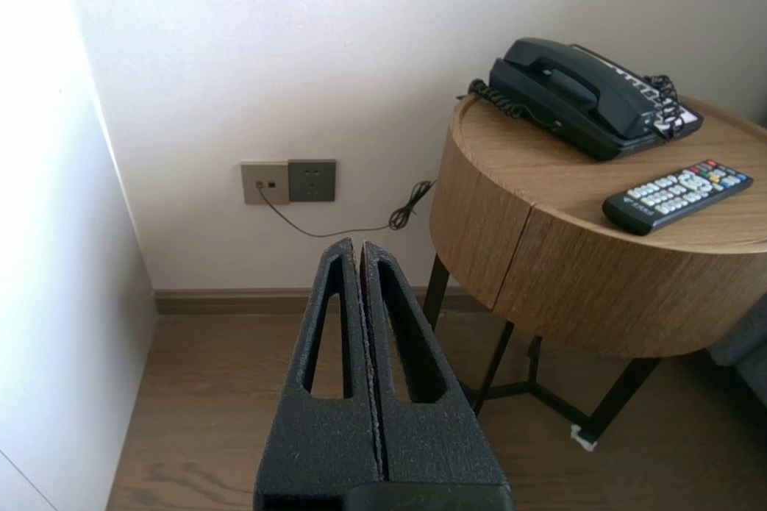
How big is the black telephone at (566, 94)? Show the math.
True size ~ 24.2 cm
Endpoints: (492, 68), (685, 136)
Size in the image = sqrt((685 - 492)**2 + (136 - 68)**2) = 205 px
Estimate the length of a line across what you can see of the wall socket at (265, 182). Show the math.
True size ~ 8.9 cm
Endpoints: (242, 183), (288, 182)
Size in the image = sqrt((288 - 242)**2 + (183 - 182)**2) = 46 px
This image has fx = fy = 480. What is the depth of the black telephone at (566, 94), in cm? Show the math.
Depth = focal length * true size / size in the image = 480 * 24.2 / 205 = 56.7 cm
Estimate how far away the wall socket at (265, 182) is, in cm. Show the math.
Depth = focal length * true size / size in the image = 480 * 8.9 / 46 = 92.9 cm
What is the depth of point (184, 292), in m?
1.140
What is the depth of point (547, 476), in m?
0.871
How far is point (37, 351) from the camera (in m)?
0.637
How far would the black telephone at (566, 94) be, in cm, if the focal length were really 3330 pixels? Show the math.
Depth = focal length * true size / size in the image = 3330 * 24.2 / 205 = 393.1 cm
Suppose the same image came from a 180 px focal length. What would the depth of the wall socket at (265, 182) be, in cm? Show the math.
Depth = focal length * true size / size in the image = 180 * 8.9 / 46 = 34.8 cm
